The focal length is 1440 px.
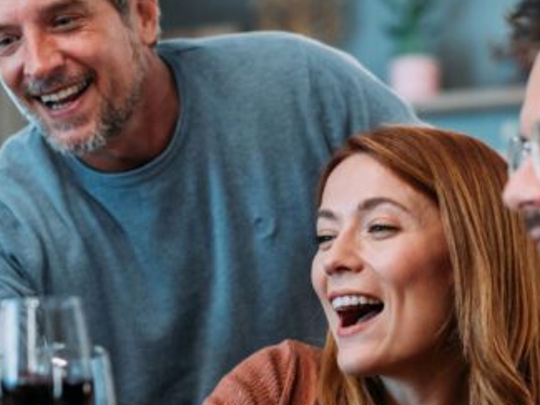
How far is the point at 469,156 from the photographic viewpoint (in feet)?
6.69

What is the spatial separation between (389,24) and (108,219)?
3586mm

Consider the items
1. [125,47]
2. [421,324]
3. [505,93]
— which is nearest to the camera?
[421,324]

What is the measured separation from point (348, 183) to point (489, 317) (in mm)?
274

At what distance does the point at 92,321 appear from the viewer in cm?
252

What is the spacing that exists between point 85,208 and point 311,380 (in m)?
0.64

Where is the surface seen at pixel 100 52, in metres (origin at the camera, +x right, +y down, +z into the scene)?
(-0.29, -0.25, 2.42)

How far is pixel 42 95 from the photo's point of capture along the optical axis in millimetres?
2415

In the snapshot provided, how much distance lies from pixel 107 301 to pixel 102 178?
22cm

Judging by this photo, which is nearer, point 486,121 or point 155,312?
point 155,312

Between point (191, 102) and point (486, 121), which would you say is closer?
point (191, 102)

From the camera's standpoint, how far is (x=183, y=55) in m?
2.71

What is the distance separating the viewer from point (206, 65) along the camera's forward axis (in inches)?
106

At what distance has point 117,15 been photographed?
247 centimetres

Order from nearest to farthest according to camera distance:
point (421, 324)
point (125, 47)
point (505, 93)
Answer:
1. point (421, 324)
2. point (125, 47)
3. point (505, 93)

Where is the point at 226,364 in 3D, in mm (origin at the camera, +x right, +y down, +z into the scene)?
(-76, 287, 2539)

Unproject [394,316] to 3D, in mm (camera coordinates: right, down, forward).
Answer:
(170, 156, 1973)

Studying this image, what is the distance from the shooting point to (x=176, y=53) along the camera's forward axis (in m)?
2.71

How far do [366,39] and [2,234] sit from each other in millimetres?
3745

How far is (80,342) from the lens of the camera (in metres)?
1.36

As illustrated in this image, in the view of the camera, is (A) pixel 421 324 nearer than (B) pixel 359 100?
Yes

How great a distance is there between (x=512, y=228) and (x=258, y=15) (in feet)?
13.5

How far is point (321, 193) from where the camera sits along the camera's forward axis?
213 centimetres
